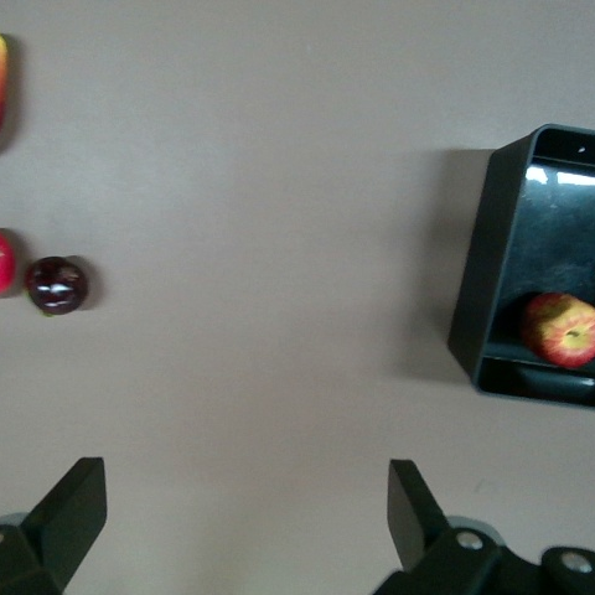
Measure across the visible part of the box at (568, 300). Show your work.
Actual span ≈ 25.4 cm
Edge pixels: (555, 400), (591, 130)
Span in pixels = √((591 − 555)² + (400 − 130)²) = 272 px
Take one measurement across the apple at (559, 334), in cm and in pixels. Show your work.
Actual span ≈ 6.5 cm
Edge pixels: (547, 359), (577, 299)
Span in pixels = √((577 − 547)² + (359 − 299)²) = 67 px
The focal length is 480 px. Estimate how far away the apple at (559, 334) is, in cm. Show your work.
Distance from the camera = focal length × actual span ÷ span in pixels = 480 × 6.5 ÷ 67 = 46.6 cm
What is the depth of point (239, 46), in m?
0.476
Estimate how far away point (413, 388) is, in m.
0.550
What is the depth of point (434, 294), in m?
0.527
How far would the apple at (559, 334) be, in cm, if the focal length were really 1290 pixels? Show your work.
Distance from the camera = focal length × actual span ÷ span in pixels = 1290 × 6.5 ÷ 67 = 125.1 cm
